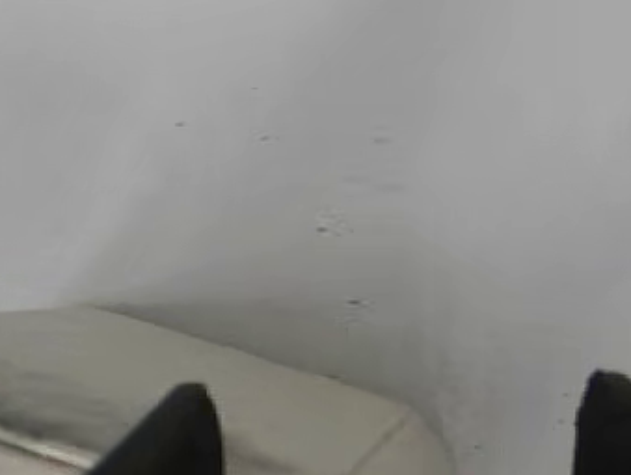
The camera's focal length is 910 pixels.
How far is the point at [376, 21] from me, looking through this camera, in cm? 31.2 centimeters
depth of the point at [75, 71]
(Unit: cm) 34.9 centimeters
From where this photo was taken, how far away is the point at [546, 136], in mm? 292 millimeters
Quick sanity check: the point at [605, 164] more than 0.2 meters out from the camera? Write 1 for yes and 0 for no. 1
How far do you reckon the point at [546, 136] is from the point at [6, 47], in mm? 203 millimeters
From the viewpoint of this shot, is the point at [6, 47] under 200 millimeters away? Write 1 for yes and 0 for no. 0
